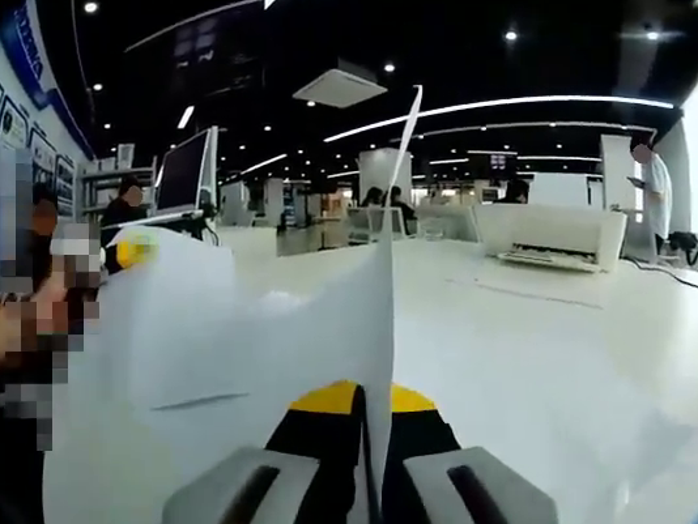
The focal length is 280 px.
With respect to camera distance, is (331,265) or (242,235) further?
(242,235)

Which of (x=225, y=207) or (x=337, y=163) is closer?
(x=225, y=207)

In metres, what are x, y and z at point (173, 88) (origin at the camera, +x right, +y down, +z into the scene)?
(-0.586, -0.564, 0.630)

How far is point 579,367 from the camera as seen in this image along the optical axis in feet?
0.523

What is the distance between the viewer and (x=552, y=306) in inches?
11.96

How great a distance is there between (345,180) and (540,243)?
4891 mm

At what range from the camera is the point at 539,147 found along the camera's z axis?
14.589 feet

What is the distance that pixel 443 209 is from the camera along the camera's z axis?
111.7 centimetres

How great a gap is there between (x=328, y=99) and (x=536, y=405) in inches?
154.12

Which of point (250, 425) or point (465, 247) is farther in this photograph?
point (465, 247)

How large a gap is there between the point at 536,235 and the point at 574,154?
19.381 ft

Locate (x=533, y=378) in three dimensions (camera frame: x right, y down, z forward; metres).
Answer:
(0.142, 0.092, 0.165)

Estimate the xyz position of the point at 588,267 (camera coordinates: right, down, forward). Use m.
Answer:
(0.522, 0.013, 0.432)

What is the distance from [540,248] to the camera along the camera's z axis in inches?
23.80

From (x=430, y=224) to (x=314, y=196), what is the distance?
169.80 inches

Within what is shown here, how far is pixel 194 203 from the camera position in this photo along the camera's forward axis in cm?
66.7

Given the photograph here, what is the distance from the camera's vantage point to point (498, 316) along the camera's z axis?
29.2 cm

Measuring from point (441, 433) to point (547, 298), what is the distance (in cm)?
38.1

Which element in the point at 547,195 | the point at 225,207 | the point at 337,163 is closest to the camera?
the point at 547,195

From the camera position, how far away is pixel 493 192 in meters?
2.876

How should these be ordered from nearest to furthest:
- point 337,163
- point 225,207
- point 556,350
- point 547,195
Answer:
point 556,350
point 547,195
point 225,207
point 337,163

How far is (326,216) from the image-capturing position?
198.33 inches

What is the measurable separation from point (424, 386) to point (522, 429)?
0.080 metres
